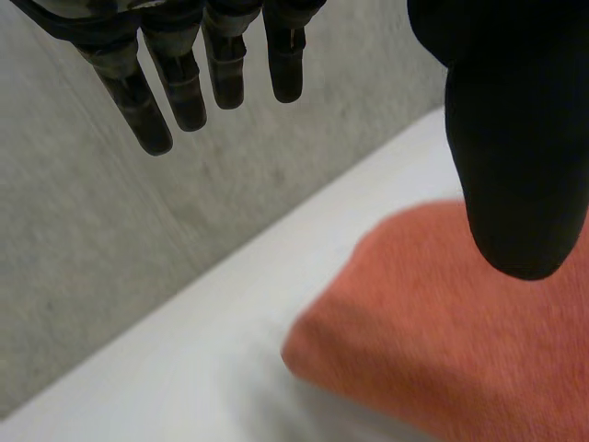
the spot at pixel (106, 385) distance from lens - 17.2 inches
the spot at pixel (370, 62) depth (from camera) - 30.3 inches
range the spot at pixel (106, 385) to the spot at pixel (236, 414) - 9.7 inches
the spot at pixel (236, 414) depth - 11.1 inches
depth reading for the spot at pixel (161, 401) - 13.6 inches
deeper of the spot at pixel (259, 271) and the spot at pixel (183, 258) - the spot at pixel (183, 258)
